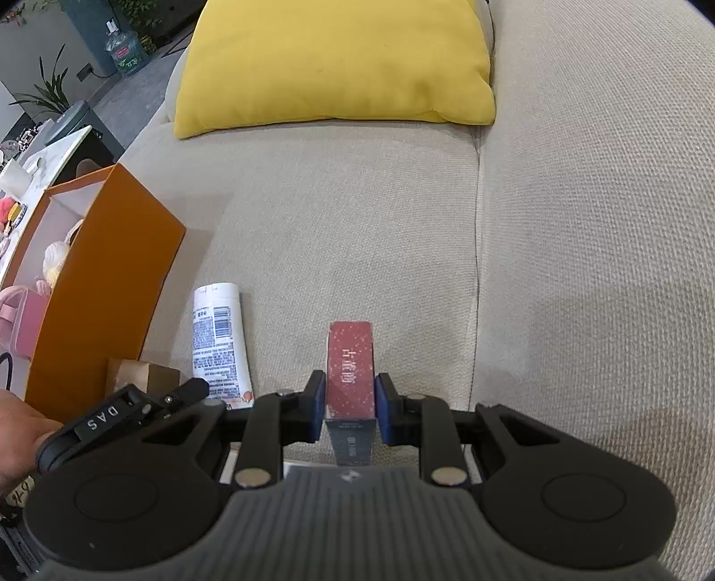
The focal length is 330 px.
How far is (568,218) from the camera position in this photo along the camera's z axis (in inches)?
6.36

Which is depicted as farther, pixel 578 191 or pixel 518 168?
pixel 518 168

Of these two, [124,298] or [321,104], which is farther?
[321,104]

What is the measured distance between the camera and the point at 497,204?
10.73 inches

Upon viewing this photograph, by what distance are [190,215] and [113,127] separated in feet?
6.501

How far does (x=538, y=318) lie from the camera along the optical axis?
17.7cm

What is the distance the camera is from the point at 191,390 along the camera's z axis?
0.692 ft

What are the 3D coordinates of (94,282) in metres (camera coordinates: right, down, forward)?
(-0.221, -0.015, 0.226)

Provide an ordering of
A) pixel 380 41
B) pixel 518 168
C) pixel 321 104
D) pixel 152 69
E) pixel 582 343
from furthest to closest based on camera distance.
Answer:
1. pixel 152 69
2. pixel 321 104
3. pixel 380 41
4. pixel 518 168
5. pixel 582 343

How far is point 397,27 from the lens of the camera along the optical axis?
0.277 m

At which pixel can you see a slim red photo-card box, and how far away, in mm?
(350, 371), 133 mm

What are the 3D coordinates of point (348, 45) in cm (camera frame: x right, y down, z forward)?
(-0.3, -28.3, 29.4)

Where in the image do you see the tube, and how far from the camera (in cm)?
(219, 340), 24.7 cm

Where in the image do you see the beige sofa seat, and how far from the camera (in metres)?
[358,224], 0.308 metres

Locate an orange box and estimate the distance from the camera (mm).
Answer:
(112, 286), 247 mm

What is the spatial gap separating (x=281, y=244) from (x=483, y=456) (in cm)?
27.3

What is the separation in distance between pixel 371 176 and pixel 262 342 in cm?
19.6

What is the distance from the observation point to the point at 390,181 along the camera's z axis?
32.3 centimetres

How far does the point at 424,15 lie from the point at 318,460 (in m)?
0.449

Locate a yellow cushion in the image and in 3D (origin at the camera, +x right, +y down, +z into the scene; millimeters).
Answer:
(331, 63), at (-22, -264, 306)

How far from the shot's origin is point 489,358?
0.755 feet

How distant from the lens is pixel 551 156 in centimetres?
18.5
